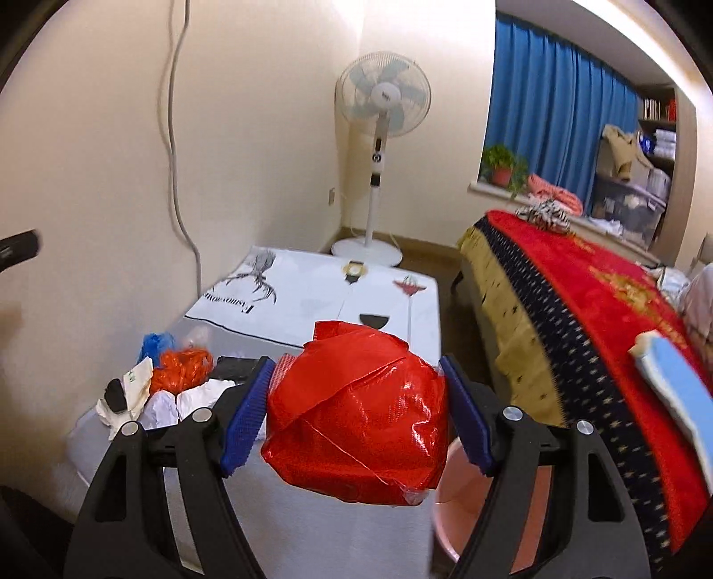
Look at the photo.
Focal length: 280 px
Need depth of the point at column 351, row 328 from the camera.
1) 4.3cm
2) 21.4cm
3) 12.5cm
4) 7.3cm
3

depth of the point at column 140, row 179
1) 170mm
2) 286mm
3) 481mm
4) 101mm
2

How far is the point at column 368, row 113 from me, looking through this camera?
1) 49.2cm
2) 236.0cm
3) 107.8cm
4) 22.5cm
3

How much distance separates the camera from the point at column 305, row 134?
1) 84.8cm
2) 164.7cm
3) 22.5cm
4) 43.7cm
1

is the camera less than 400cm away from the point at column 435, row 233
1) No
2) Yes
2

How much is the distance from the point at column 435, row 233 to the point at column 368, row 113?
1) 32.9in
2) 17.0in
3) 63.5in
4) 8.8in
1

